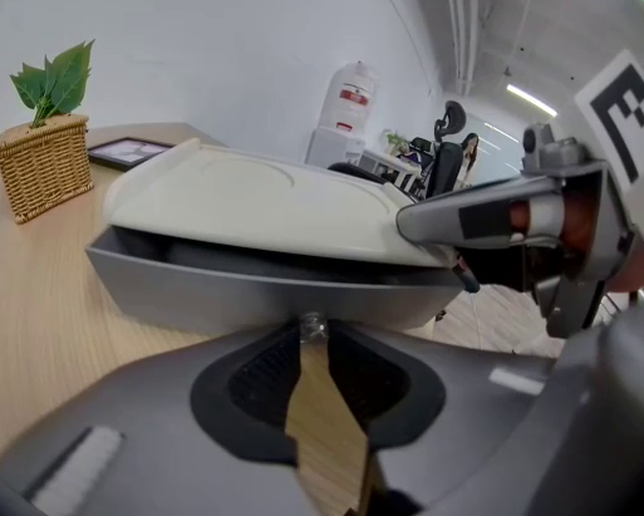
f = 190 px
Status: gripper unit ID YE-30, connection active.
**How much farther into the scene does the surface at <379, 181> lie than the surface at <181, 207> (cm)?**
~41.7 centimeters

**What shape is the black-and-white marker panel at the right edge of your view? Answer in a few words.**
Flat and square-looking, partly cut off.

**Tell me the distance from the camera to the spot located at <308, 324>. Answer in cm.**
~11.2 centimeters

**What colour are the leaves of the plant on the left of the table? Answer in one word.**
Green

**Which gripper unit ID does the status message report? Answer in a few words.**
Gripper unit YE-30.

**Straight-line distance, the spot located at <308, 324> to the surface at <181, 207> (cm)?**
~9.9 centimeters

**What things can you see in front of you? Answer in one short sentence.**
I can see a potted plant, a picture frame, a grey container with a cream lid, a water dispenser, office chairs and a person in the background.

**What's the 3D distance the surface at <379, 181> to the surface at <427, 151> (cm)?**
~305.8 centimeters

